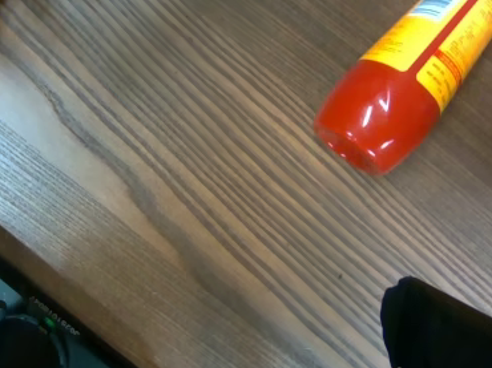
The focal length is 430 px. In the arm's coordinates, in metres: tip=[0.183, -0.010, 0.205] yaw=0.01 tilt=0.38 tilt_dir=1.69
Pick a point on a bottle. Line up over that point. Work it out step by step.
Bottle: at (391, 96)
Spot straight below the gripper: (198, 171)
Error right in the picture ≈ 0.113 m
Error up in the picture ≈ 0.054 m
Picture right, in the arm's axes = (cos(yaw), sin(yaw)) = (cos(0.01), sin(0.01)) = (1.000, 0.010)
Picture up, in the arm's axes = (-sin(yaw), cos(yaw)) = (-0.010, 1.000)
Move = error right × picture right + error up × picture up = 0.113 × (1.000, 0.010) + 0.054 × (-0.010, 1.000) = (0.112, 0.055) m
Goal = tip + move = (0.183, -0.010) + (0.112, 0.055) = (0.295, 0.045) m
Length of the move = √(0.112² + 0.055²) = 0.125 m
Lined up already (within 0.02 m)? 0.125 ≥ 0.02, so no
